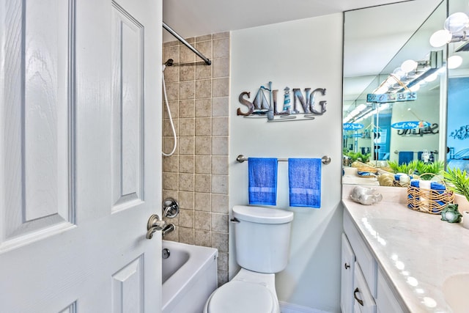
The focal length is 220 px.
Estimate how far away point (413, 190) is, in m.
1.329
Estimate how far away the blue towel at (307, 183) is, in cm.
154.8
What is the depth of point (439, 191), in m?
1.238
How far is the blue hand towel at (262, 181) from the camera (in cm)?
162.8
